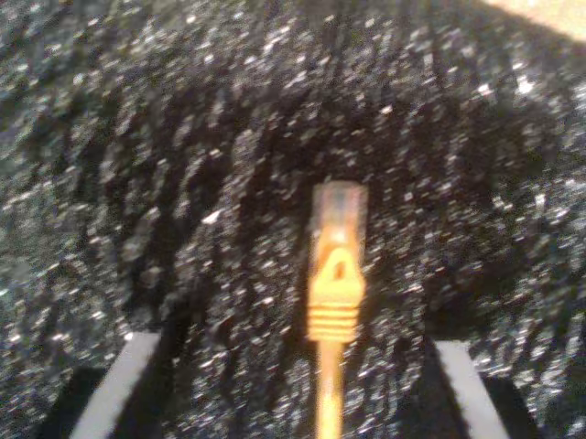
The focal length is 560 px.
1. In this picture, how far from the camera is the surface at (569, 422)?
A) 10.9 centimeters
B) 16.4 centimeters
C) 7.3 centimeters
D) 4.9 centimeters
B
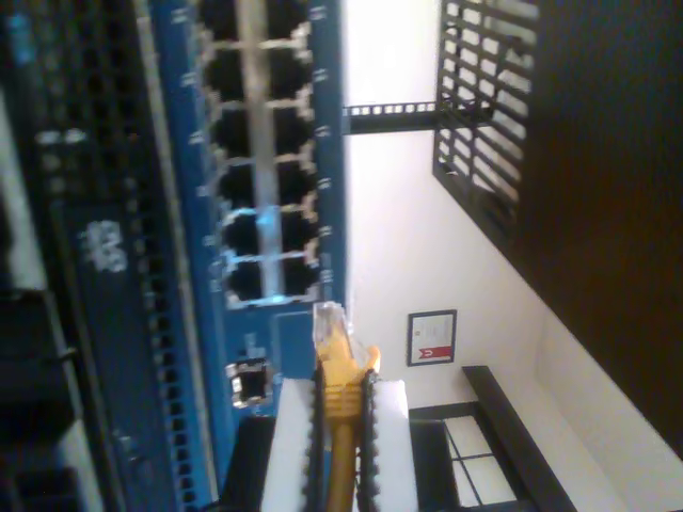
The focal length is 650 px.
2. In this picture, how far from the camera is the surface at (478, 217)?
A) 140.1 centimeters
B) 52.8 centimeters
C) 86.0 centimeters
B
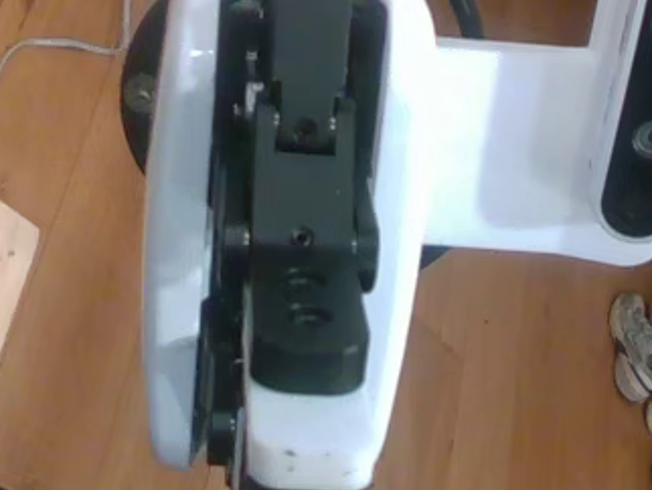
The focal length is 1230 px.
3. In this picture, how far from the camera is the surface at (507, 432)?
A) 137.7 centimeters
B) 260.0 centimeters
B
